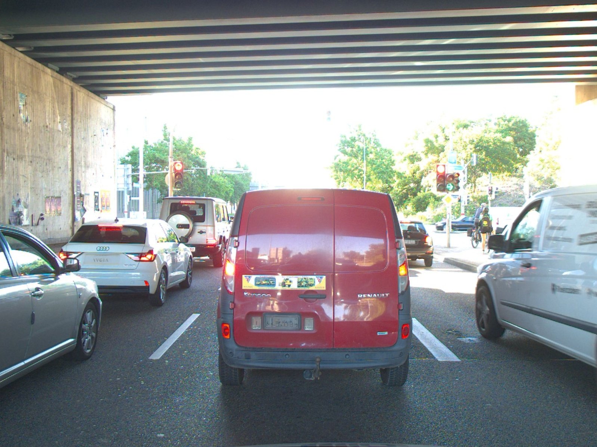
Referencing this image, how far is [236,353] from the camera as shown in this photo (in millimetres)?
5039

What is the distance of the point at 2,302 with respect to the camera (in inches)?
179

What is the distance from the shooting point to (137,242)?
9.87 meters

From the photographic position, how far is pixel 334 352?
503 centimetres

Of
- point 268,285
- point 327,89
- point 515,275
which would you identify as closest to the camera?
point 268,285

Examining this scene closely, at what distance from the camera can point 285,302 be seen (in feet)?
16.5

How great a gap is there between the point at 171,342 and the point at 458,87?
13929 millimetres

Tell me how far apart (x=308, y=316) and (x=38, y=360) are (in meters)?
2.32

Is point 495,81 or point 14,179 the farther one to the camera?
point 495,81

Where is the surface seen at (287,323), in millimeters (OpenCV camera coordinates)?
(-94, 795, 5024)

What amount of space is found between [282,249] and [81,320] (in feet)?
7.55

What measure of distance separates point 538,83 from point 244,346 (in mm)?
15716

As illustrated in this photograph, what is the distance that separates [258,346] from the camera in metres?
5.02

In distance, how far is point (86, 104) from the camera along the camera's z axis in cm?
1758

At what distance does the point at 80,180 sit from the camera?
56.0ft

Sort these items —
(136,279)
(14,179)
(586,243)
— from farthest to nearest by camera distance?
(14,179)
(136,279)
(586,243)

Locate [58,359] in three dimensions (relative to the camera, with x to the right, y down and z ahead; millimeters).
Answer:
(-2228, 1207, 5684)

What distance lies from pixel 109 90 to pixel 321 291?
15.8 metres

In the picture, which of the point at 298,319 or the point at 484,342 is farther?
the point at 484,342

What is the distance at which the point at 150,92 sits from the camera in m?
19.7

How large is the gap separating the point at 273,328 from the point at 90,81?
14.9m

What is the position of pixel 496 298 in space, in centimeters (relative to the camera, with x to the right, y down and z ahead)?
(252, 91, 760)

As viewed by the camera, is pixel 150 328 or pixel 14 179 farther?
pixel 14 179
